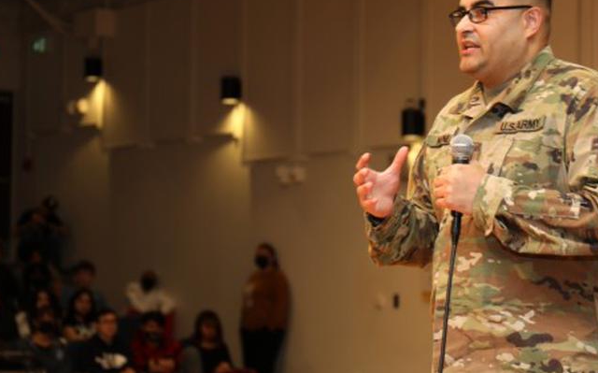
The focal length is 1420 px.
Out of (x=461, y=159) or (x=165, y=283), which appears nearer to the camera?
(x=461, y=159)

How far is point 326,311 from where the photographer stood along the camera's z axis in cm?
1385

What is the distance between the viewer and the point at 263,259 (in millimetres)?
14309

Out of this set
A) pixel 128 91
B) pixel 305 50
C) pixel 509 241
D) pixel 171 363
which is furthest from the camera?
pixel 128 91

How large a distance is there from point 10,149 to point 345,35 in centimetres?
731

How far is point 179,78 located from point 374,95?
11.6 feet

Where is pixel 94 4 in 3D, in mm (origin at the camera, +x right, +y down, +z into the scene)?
(-2549, -2275, 17732)

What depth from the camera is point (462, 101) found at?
346cm

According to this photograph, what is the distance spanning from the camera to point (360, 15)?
44.6 ft

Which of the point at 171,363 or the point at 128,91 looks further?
the point at 128,91

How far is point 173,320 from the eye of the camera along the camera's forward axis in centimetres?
1592

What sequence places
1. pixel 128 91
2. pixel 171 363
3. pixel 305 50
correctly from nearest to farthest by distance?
pixel 171 363 < pixel 305 50 < pixel 128 91

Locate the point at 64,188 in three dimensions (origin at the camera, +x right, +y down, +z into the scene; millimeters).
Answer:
(-3033, 24, 18393)

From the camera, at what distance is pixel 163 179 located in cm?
1649

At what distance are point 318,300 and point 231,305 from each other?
1524 millimetres

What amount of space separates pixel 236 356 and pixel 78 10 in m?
5.49

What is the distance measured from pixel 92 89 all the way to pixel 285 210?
4455 millimetres

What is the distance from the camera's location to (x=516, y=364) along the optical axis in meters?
3.10

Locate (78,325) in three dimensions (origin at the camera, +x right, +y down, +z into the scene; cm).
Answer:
(-204, 129, 1317)

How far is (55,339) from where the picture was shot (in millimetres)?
12081

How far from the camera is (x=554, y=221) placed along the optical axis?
297 centimetres

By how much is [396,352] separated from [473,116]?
9795 mm
